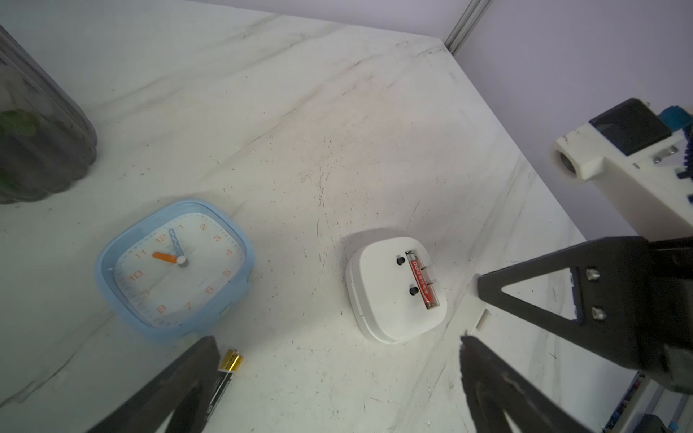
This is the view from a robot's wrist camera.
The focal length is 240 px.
Q: Is the breadth of the white rounded-square plastic alarm smaller than 19 cm? Reply YES or NO.
A: YES.
Q: Need depth of the pale blue square plastic clock from the camera. (in centimetres) No need to be exact. Tell me briefly.
A: Close to 18 cm.
Q: Give me the direct distance from the pale blue square plastic clock at (171,272) to the white rounded-square plastic alarm at (398,304). (in centimetres) No need to be exact. Tell me briefly.
A: Around 19 cm, point to point.
Q: How far is the white rounded-square plastic alarm from me, looking through this camera in centimetres? No need to be exact. Tell me briefly.
A: Looks like 23 cm.
